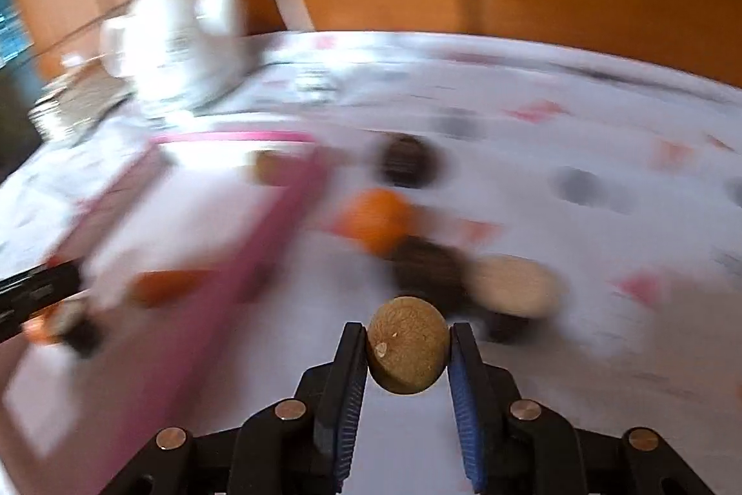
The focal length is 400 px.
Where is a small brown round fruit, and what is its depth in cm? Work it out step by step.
Position in the image: (409, 341)
Edge pixels: (406, 394), (409, 296)
Size in pixels = √((409 - 406)² + (394 - 296)²) = 98 px
Physical size ≈ 2.9 cm
Distance from the camera = focal length × physical size / size in pixels = 400 × 2.9 / 98 = 11.8 cm
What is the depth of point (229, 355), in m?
0.18
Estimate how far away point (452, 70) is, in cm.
38.2
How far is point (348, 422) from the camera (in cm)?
7.9
